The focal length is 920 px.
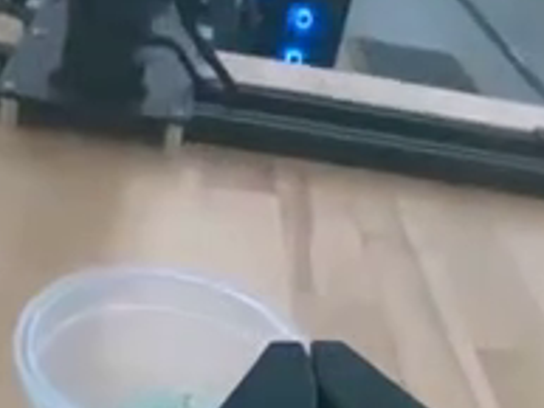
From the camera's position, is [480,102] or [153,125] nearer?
[153,125]

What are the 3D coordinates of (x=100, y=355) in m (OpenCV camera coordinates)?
(-0.069, 0.061, 0.362)

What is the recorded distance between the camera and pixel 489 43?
12.677ft

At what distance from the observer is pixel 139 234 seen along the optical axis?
1.632 ft

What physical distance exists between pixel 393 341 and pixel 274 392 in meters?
0.37

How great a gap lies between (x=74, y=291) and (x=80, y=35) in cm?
28.2

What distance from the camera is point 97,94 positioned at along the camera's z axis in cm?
59.1

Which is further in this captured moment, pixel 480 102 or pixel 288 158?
pixel 480 102

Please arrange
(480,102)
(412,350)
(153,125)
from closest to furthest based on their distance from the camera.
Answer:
1. (412,350)
2. (153,125)
3. (480,102)

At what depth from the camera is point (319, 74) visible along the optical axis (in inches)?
30.54

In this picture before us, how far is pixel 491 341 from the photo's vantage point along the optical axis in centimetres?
47.7

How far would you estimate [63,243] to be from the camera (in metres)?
0.47

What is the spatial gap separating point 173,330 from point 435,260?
0.22m

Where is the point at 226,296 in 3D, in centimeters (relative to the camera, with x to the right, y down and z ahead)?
(-1.9, 3.8, 36.8)

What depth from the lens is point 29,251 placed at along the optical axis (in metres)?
0.46

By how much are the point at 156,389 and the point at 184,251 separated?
0.13m

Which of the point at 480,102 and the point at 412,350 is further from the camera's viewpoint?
the point at 480,102

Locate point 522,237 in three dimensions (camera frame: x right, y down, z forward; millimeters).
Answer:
(158, 22, 593)

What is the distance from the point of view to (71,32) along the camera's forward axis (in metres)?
0.59

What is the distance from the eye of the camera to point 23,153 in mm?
554

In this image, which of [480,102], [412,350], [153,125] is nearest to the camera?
[412,350]

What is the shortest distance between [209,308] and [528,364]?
0.607 feet

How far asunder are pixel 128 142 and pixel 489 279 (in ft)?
0.80
